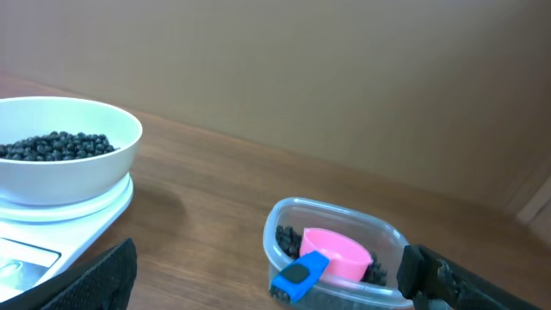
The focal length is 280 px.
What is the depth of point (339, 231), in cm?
34.1
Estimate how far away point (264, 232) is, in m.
0.282
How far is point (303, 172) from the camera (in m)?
0.566
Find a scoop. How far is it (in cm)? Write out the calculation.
Pixel: (345, 267)
Edges: (302, 242), (369, 265)
Size in the image = sqrt((369 - 302)**2 + (265 - 242)**2) = 71 px
Actual size ~ 6.9 cm
Distance = focal length * actual size / size in the image = 280 * 6.9 / 71 = 27.2 cm
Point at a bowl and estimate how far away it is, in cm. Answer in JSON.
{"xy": [39, 183], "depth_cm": 24.6}
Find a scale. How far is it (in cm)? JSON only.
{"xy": [48, 233], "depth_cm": 26.7}
